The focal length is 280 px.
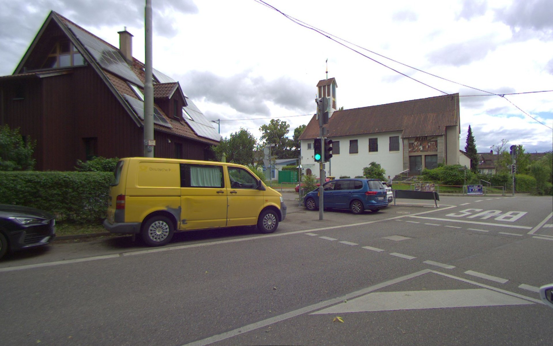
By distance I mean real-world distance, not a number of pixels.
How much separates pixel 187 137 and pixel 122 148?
14.2 feet

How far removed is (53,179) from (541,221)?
49.2 feet

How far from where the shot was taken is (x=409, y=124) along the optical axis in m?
42.7

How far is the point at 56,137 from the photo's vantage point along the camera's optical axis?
1349 cm

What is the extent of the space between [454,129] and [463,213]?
112 feet

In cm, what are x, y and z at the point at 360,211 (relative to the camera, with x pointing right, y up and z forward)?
(380, -160, 1312)

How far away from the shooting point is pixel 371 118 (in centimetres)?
4821

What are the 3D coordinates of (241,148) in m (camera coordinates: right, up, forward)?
(-2.38, 1.67, 18.17)

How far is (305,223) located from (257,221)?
220 cm

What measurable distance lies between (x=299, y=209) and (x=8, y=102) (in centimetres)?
1451

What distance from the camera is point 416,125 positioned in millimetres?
41855

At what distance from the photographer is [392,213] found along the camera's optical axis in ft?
39.8

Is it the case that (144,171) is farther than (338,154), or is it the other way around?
(338,154)

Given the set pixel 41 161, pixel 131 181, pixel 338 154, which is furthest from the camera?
pixel 338 154

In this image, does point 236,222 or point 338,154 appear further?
point 338,154

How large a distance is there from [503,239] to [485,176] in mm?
38270

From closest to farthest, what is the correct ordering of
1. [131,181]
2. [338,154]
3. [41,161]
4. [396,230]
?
[131,181] < [396,230] < [41,161] < [338,154]

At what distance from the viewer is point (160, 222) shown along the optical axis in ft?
21.0

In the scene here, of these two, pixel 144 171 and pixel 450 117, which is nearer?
pixel 144 171

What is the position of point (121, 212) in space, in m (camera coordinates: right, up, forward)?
(-3.29, -0.76, 5.92)

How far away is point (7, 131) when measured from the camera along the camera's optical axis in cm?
1316

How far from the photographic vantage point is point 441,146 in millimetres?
40721

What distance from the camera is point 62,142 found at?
13.7 m
